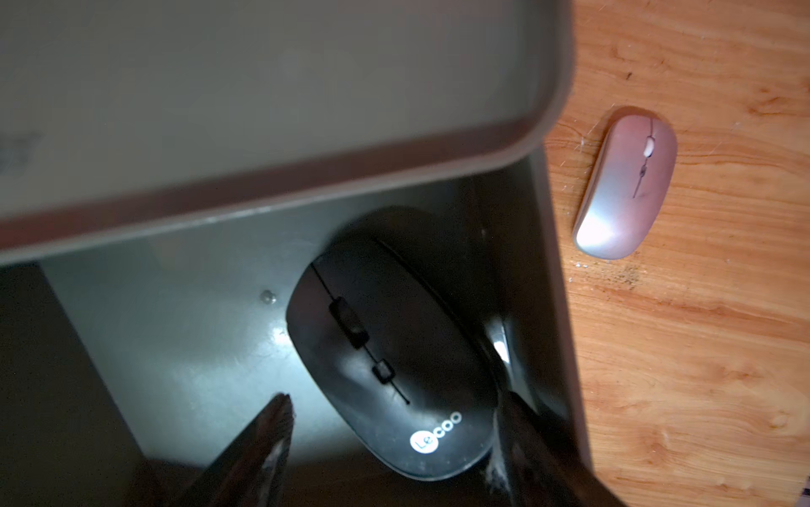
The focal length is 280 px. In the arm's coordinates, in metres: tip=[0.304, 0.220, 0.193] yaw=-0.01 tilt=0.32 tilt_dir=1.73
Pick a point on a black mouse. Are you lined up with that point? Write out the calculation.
Black mouse: at (400, 372)
Where the gripper would land: (399, 408)
Offset right in the picture ~ 0.001 m
Offset up in the picture ~ 0.011 m
Picture right, in the arm's axes = (cos(yaw), sin(yaw)) = (cos(-0.01), sin(-0.01)) = (1.000, -0.010)
Picture up, in the arm's axes = (-sin(yaw), cos(yaw)) = (0.010, 1.000)
Move = offset right * picture right + offset up * picture up = 0.001 * (1.000, -0.010) + 0.011 * (0.010, 1.000) = (0.001, 0.011) m
Goal = tip + move = (0.304, 0.220) + (0.001, 0.011) = (0.305, 0.231) m
Distance to move = sqrt(0.001**2 + 0.011**2) = 0.011 m
Lined up (within 0.02 m)? 0.011 < 0.02, so yes
